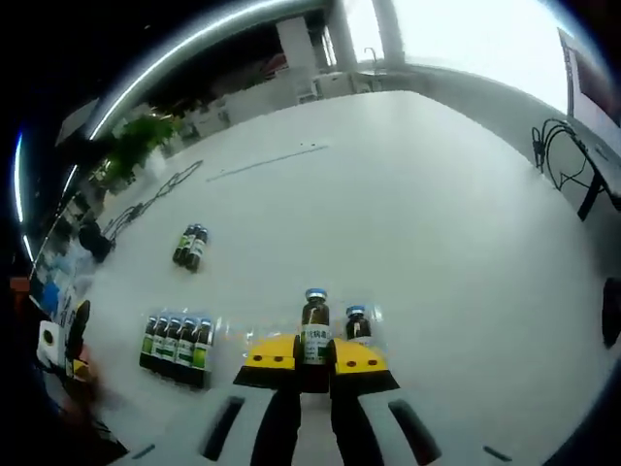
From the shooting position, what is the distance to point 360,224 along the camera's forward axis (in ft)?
0.742

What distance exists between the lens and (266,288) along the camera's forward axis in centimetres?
19.6

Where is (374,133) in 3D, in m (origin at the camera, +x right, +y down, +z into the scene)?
(0.113, -0.226, 0.391)

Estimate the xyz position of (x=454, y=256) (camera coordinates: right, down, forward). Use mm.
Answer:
(131, 18, 172)

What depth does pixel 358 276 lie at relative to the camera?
0.185m

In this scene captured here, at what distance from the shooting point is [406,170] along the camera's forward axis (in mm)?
279

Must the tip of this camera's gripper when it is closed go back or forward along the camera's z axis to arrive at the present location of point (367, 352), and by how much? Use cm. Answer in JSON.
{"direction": "back", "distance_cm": 4.0}

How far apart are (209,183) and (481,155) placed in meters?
0.580

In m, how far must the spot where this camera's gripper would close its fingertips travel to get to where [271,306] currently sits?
0.080

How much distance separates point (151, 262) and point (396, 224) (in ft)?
1.298

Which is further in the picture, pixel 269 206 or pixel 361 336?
pixel 269 206

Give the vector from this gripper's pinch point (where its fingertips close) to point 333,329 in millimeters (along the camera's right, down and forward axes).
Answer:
(-1, 19, 29)

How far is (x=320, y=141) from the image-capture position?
41.1 centimetres

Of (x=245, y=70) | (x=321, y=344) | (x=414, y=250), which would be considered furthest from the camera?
(x=245, y=70)

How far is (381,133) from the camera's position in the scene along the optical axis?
38.7 centimetres

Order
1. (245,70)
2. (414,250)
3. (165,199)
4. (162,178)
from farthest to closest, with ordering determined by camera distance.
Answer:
(245,70)
(162,178)
(165,199)
(414,250)

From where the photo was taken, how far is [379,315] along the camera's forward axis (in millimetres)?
156

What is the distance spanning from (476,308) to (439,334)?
0.045 m

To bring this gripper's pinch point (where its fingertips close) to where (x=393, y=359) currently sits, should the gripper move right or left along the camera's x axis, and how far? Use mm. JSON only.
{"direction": "right", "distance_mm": 43}

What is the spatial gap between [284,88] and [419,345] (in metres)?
1.288

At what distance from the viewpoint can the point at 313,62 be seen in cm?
319.9

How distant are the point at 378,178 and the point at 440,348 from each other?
23.1 centimetres

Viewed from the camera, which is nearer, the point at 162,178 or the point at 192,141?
the point at 162,178

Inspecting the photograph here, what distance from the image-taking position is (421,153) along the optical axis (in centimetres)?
30.5

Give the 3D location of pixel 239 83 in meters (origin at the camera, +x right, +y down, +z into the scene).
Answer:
(-1.862, -3.511, 3.405)

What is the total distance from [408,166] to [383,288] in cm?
20.9

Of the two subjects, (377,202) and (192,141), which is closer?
(377,202)
